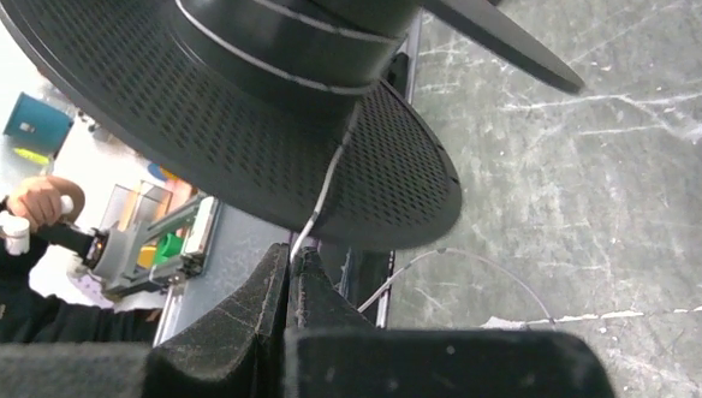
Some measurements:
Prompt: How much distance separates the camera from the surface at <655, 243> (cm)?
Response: approximately 33.4cm

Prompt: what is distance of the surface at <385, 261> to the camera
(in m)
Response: approximately 0.522m

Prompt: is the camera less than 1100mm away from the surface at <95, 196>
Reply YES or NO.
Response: NO

